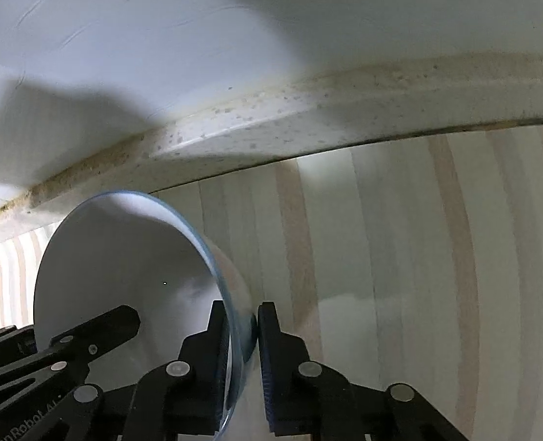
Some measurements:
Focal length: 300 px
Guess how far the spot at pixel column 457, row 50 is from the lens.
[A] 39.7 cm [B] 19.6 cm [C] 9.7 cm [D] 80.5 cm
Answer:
[C] 9.7 cm
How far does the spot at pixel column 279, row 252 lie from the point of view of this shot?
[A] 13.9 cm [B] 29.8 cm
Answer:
[A] 13.9 cm
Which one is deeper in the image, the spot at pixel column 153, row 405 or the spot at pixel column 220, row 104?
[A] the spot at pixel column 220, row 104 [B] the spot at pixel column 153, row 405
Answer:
[A] the spot at pixel column 220, row 104
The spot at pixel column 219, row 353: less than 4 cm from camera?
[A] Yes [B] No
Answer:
[B] No
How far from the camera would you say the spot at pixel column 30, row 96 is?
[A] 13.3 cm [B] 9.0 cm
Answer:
[B] 9.0 cm
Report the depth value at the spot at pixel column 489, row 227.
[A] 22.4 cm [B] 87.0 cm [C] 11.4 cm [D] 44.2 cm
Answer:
[C] 11.4 cm
